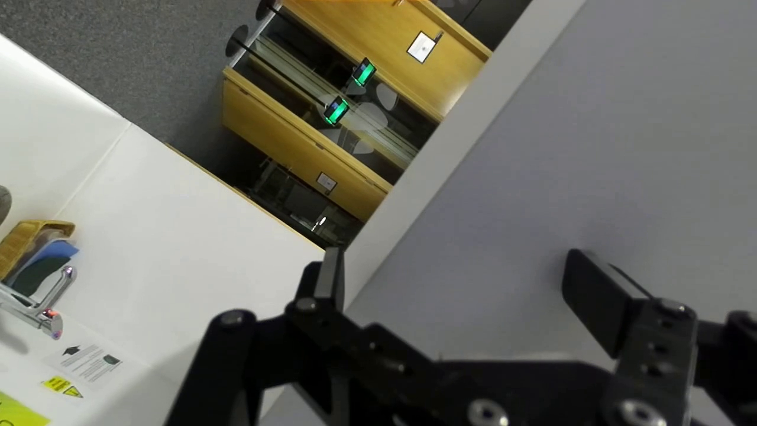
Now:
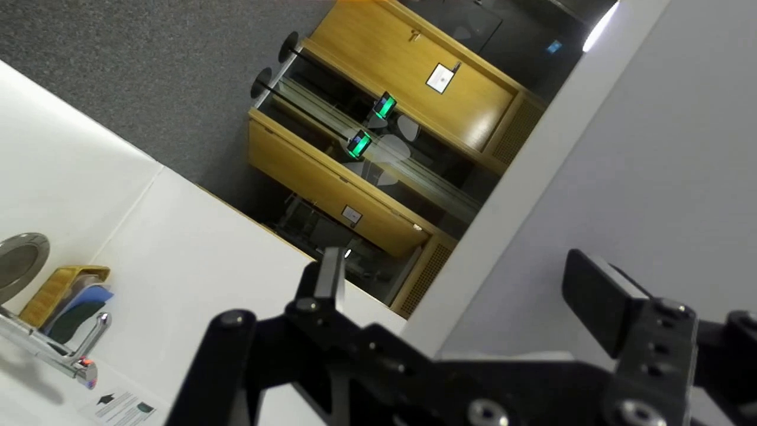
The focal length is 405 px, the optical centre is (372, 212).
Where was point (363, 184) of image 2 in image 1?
[339, 152]
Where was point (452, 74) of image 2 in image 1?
[433, 44]
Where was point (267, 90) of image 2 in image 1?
[243, 48]
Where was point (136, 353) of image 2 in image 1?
[103, 308]
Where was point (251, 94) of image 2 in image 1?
[225, 52]
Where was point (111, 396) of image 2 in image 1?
[77, 348]
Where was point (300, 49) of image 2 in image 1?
[279, 7]
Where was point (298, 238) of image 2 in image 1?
[273, 204]
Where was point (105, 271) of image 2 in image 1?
[70, 226]
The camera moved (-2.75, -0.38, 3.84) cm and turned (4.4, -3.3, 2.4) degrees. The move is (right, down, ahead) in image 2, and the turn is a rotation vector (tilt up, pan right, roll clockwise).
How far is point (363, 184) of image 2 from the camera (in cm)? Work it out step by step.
Match in image 1: (339, 152)
Lens distortion: small
Corrected for the turn = (339, 152) rotated by (-4.4, 3.3, -2.4) degrees = (361, 185)
Parallax in x = 361 - 363 = -2 px, too small to triangulate
Depth: about 481.5 cm
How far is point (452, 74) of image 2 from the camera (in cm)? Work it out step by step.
Match in image 1: (433, 44)
Lens distortion: small
Corrected for the turn = (433, 44) rotated by (-4.4, 3.3, -2.4) degrees = (449, 75)
Parallax in x = 449 - 452 = -3 px, too small to triangulate
Depth: about 486.6 cm
